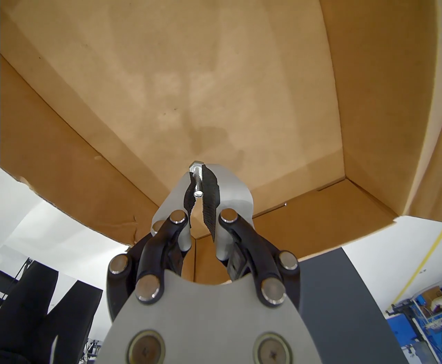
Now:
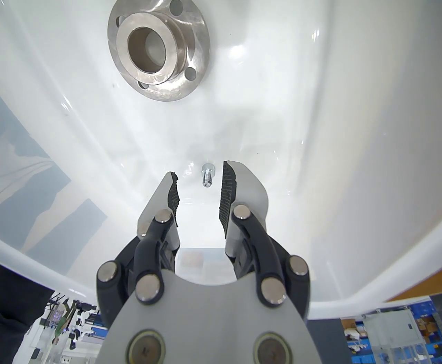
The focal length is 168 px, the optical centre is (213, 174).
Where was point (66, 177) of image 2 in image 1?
out of view
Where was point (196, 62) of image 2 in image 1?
out of view
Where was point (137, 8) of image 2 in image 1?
out of view
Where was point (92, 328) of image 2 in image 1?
out of view
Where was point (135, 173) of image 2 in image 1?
out of view
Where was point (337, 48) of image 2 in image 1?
out of view
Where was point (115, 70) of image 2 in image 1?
out of view
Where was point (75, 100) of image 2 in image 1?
out of view
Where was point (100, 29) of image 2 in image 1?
out of view
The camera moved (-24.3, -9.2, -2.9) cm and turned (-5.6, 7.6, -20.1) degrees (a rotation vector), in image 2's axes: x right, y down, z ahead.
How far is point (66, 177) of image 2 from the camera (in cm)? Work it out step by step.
Match in image 1: out of view, so can't triangulate
Estimated depth ≈ 17.5 cm
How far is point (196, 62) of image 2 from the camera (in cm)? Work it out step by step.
Match in image 1: out of view, so can't triangulate
Estimated depth ≈ 9.3 cm
